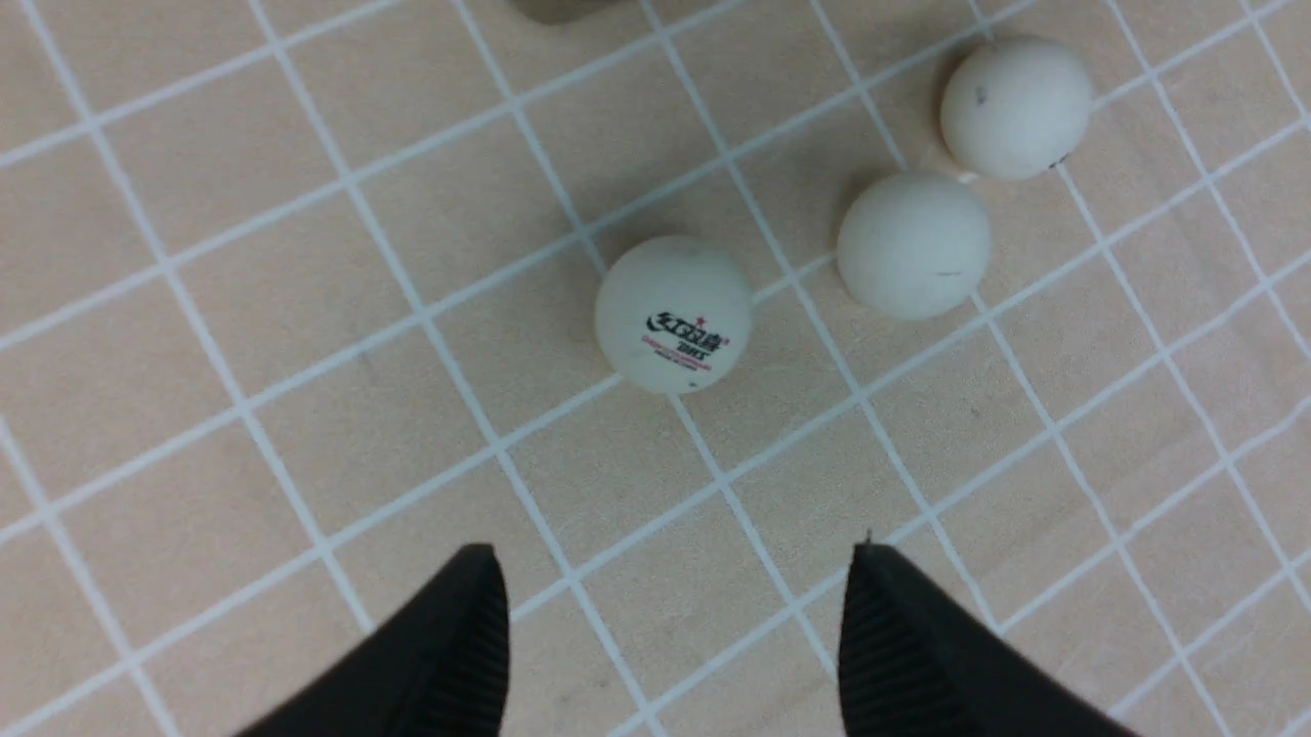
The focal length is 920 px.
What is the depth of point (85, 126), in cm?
22.0
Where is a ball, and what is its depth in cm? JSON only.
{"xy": [676, 290], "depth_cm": 21.1}
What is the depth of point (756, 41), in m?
0.27
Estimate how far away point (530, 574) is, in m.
0.23
